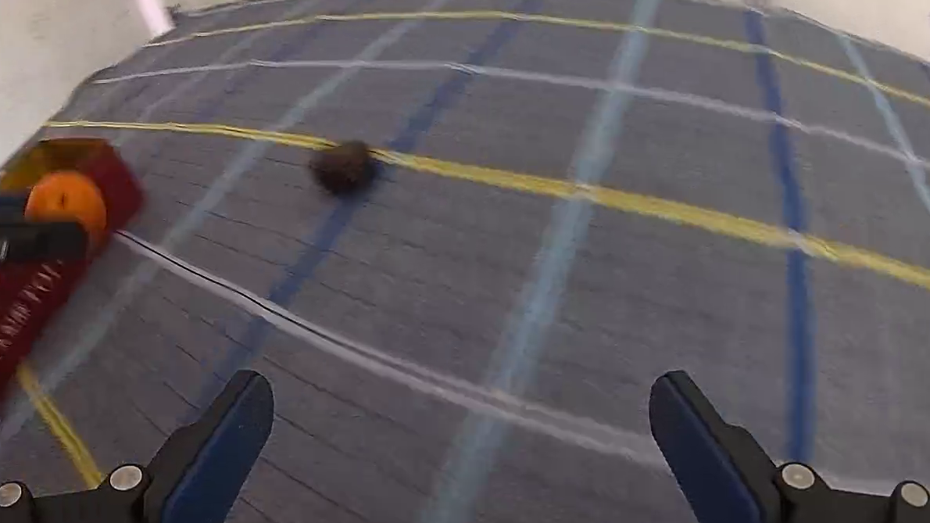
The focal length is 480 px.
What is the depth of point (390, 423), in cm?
15.2
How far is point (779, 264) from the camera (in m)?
0.169
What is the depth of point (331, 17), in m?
0.474
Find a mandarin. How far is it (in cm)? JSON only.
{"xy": [66, 198], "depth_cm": 21.6}
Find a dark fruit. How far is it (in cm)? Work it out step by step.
Position in the image: (345, 167)
Edges: (315, 179), (375, 159)
Span in the image = sqrt((375 - 315)^2 + (179 - 159)^2) = 63 px
True span: about 3.2 cm
Depth = focal length * true span / span in the image = 480 * 3.2 / 63 = 24.4 cm
